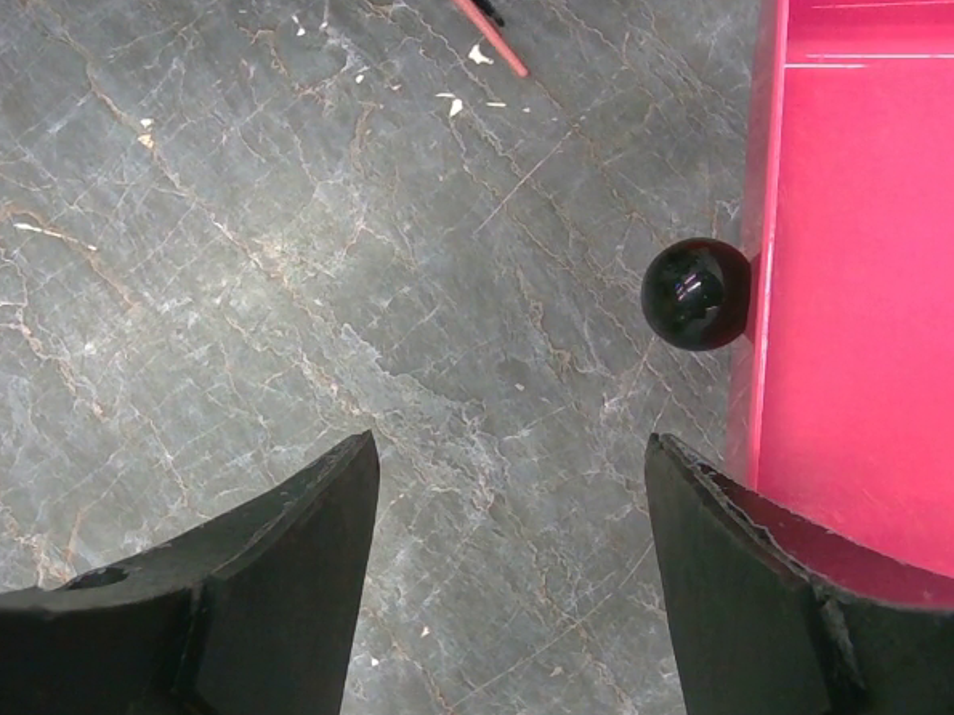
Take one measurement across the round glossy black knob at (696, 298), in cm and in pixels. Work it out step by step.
Real span ≈ 2.9 cm
Opposite edges: (696, 239), (696, 350)
Apparent span = 350 - 239 = 111 px
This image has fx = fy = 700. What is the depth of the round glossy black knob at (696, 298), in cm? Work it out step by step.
Distance = focal length × real span / apparent span = 700 × 2.9 / 111 = 18.3 cm
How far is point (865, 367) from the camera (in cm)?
19.4
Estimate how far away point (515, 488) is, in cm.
29.3
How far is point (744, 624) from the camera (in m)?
0.086
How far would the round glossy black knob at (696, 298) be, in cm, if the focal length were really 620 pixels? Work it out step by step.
Distance = focal length × real span / apparent span = 620 × 2.9 / 111 = 16.2 cm
